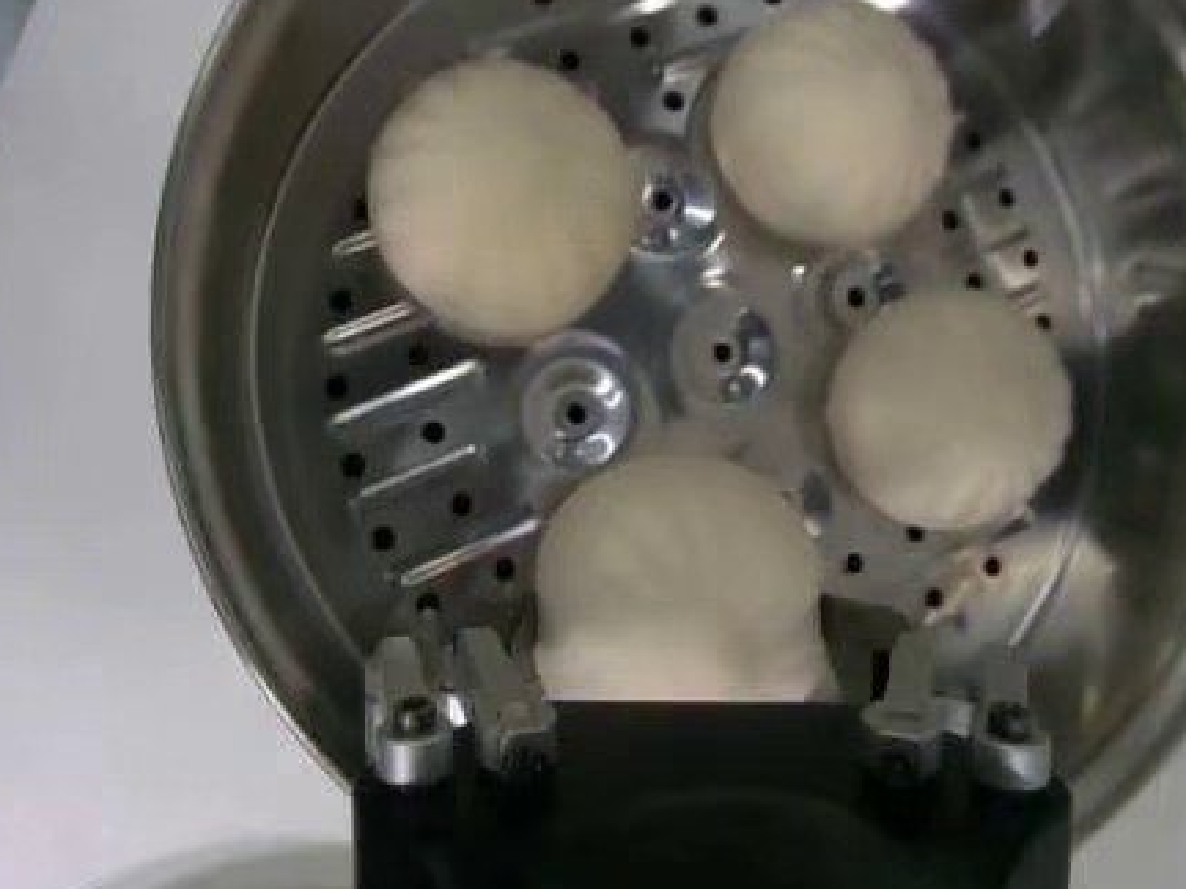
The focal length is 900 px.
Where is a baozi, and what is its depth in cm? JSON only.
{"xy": [512, 201], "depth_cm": 22.9}
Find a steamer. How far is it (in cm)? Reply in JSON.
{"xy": [1151, 311], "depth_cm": 28.1}
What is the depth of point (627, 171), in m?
0.250
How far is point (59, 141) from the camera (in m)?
0.385
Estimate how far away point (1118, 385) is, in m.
0.294
